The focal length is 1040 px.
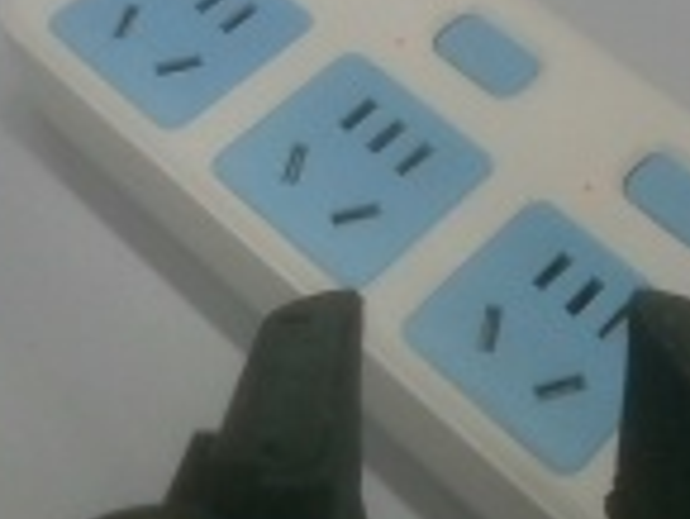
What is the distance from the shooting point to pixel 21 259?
197 millimetres

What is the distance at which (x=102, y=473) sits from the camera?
177 mm

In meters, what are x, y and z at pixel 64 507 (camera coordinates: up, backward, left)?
(-0.042, -0.174, 0.047)

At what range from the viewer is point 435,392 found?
152 millimetres

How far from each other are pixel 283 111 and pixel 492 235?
4.1 centimetres

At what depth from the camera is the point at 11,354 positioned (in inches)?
7.38

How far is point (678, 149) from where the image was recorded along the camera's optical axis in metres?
0.17

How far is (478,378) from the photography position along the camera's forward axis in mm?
153

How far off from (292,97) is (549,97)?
0.04 metres

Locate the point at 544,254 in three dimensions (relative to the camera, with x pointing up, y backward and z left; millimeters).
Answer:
(1, -162, -32)

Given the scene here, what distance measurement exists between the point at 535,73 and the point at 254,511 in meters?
0.12

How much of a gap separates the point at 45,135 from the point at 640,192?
11.6cm

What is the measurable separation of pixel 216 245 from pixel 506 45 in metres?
0.06

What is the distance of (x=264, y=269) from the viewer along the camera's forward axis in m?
0.17

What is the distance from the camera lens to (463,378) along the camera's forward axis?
0.502 ft

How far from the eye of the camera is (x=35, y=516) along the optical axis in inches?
6.85

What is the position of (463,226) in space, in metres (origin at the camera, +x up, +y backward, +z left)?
(0.005, -0.165, -0.019)
